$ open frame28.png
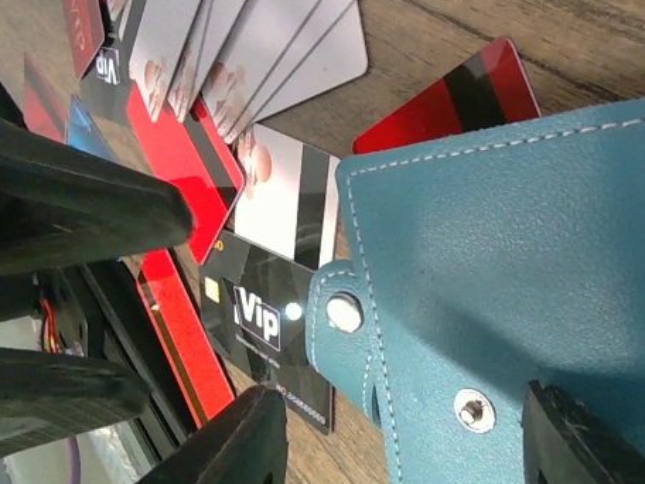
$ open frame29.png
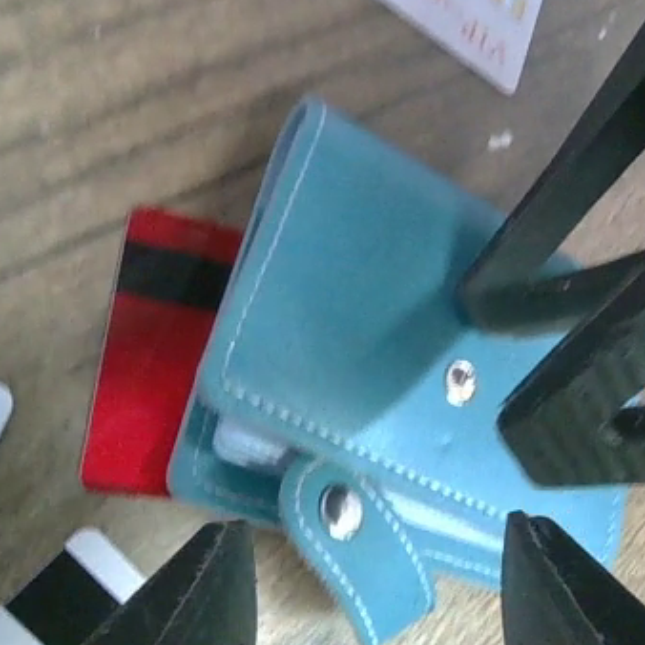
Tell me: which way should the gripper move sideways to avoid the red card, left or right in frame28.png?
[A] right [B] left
B
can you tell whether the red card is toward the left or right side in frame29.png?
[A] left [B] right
A
